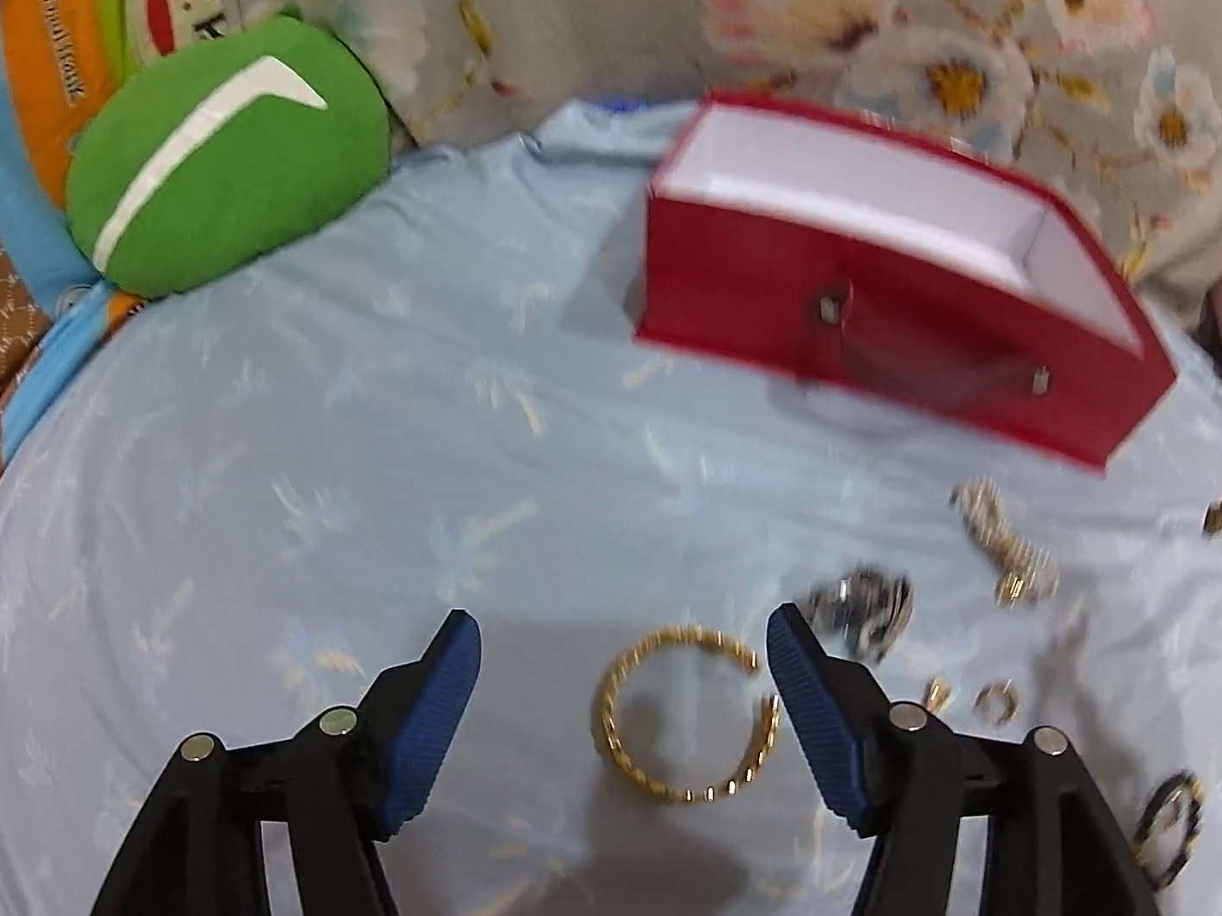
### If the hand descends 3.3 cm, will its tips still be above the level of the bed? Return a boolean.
true

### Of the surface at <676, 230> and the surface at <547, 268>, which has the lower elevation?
The one that's lower is the surface at <547, 268>.

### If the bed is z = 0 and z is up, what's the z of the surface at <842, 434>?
The surface at <842, 434> is 0.0 cm above the bed.

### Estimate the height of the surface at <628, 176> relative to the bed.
Relative to the bed, the height of the surface at <628, 176> is 1.7 cm.

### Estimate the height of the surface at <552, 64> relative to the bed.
The surface at <552, 64> is 11.9 cm above the bed.

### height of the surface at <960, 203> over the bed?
Measured up from the bed, the surface at <960, 203> is at 6.8 cm.

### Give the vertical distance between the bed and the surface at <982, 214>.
Relative to the bed, the height of the surface at <982, 214> is 6.7 cm.

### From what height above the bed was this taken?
The lens's height over the bed is 16.9 cm.

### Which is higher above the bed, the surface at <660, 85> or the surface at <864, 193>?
The one that's higher is the surface at <660, 85>.

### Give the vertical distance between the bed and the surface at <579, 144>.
Relative to the bed, the height of the surface at <579, 144> is 4.0 cm.

